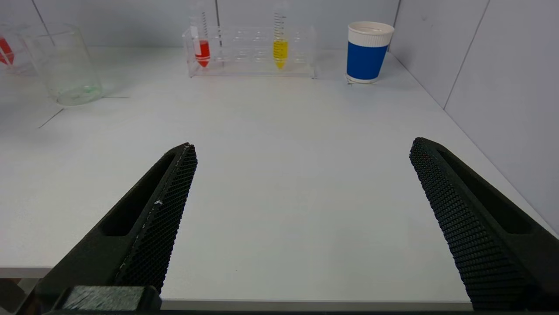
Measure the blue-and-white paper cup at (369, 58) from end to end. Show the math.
Physical size: about 11.0 cm
Edges: (368, 82), (371, 21)
Size in pixels = sqrt((371 - 368)^2 + (82 - 21)^2) = 61 px
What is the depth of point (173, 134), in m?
0.385
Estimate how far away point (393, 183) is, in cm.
31.6
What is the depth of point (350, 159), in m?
0.350
